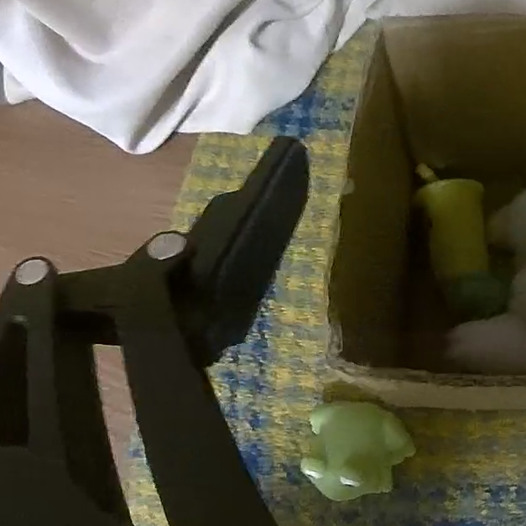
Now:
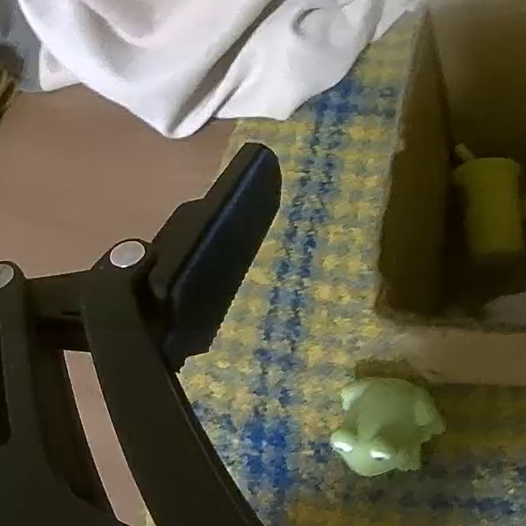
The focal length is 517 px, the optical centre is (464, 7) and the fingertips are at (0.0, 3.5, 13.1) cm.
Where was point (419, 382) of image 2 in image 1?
[386, 406]
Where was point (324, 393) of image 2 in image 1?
[293, 416]
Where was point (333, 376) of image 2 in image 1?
[302, 398]
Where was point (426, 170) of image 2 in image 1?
[381, 201]
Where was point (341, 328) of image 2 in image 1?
[308, 350]
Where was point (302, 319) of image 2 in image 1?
[268, 341]
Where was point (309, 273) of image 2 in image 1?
[274, 294]
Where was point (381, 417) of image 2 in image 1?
[349, 443]
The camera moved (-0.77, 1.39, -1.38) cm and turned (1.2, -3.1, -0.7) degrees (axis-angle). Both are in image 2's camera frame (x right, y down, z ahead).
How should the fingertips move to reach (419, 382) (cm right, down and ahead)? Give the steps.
Match in image 1: (386, 406)
Lens distortion: too large to triangulate
Estimated depth ≈ 22.4 cm
Right of the camera ≈ -2.4 cm
Down from the camera ≈ 20.2 cm
From the fingertips = (right, down, depth) − fingertips = (-2.4, 20.2, 22.4) − (0.0, 3.5, 13.1) = (-2.4, 16.7, 9.3) cm
Between the fingers? no
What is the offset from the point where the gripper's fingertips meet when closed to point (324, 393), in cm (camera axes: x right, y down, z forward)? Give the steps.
Match in image 1: (293, 416)
Lens distortion: too large to triangulate
Estimated depth ≈ 21.9 cm
Right of the camera ≈ -7.8 cm
Down from the camera ≈ 21.4 cm
From the fingertips = (right, down, depth) − fingertips = (-7.8, 21.4, 21.9) − (0.0, 3.5, 13.1) = (-7.8, 17.9, 8.8) cm
Between the fingers? no
